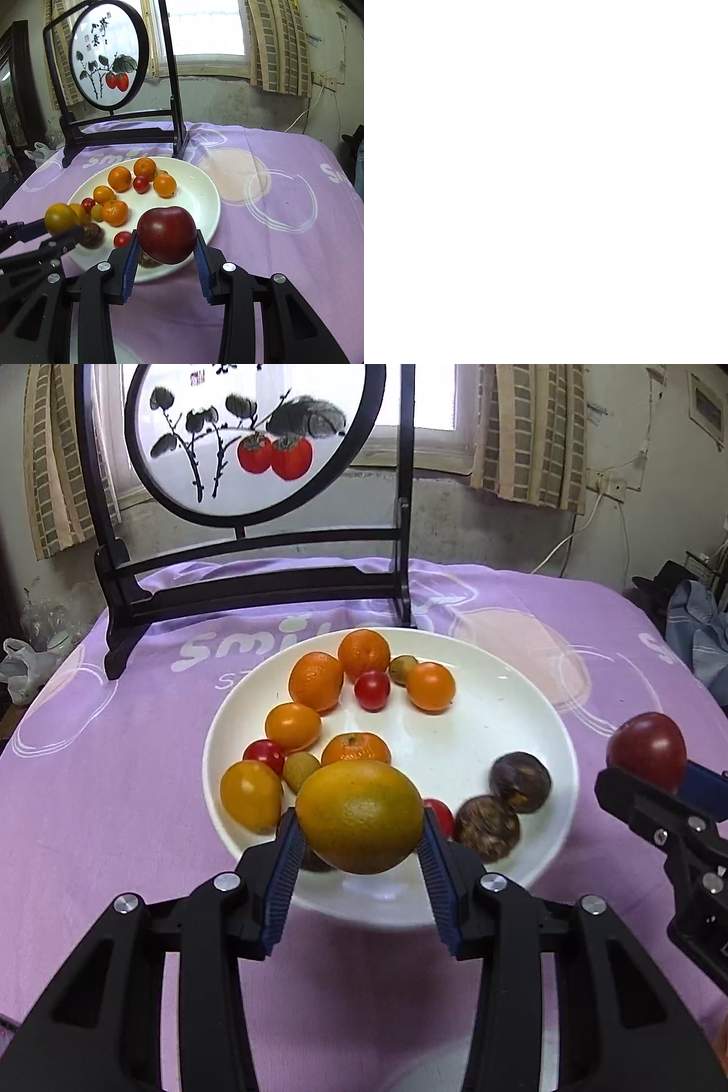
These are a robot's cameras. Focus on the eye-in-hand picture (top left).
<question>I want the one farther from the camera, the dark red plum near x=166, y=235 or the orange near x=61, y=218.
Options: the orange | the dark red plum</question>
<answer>the orange</answer>
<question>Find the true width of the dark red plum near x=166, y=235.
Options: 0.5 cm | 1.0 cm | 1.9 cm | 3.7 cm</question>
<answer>3.7 cm</answer>
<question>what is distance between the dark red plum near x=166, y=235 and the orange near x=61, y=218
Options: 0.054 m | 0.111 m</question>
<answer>0.111 m</answer>
